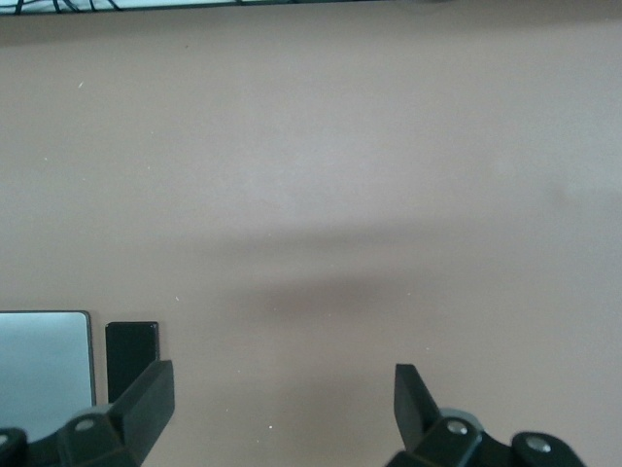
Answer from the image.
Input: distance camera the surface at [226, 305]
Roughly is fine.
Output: About 21 inches from the camera.
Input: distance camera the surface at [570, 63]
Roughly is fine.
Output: About 20 inches from the camera.
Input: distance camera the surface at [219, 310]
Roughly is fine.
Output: About 21 inches from the camera.
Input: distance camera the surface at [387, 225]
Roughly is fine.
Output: About 21 inches from the camera.
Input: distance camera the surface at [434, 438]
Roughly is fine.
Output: About 4 inches from the camera.
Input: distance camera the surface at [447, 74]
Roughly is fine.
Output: About 20 inches from the camera.
